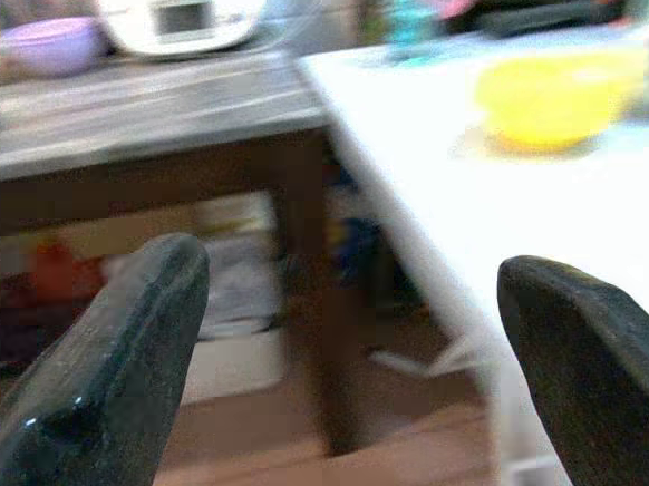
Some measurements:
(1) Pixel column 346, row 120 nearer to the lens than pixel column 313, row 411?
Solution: yes
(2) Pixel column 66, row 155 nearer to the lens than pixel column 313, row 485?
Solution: yes
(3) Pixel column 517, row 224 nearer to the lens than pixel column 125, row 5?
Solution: yes
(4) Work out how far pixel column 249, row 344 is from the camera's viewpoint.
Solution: 938 millimetres.
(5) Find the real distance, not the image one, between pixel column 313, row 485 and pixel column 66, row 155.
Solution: That's roughly 725 millimetres.
